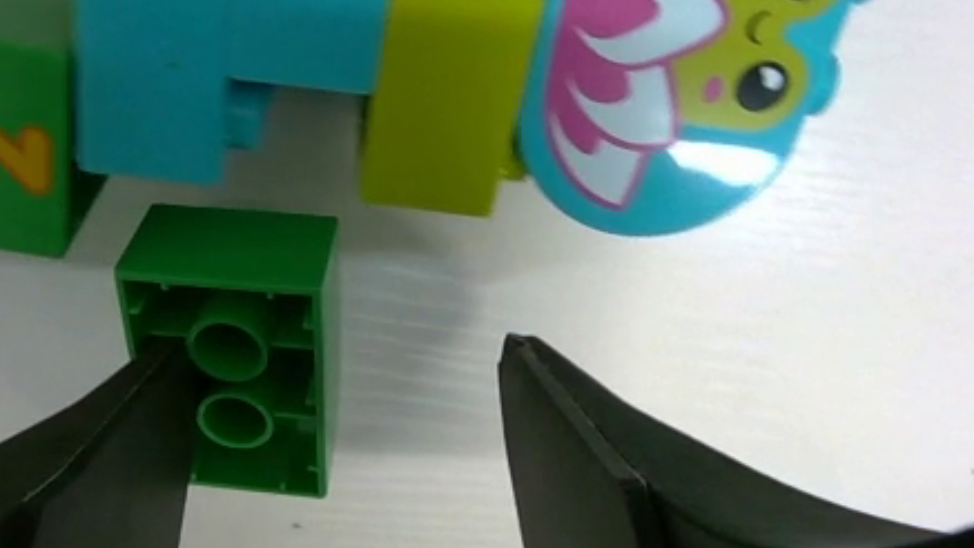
> If the gripper pushed the green brick at <3, 183> sideways away from itself, which way would the green brick at <3, 183> slide, left or right, from the camera's view?
left
> Counting everything to the gripper's right as seen by the camera, is the green brick at <3, 183> one of the things counted?
no
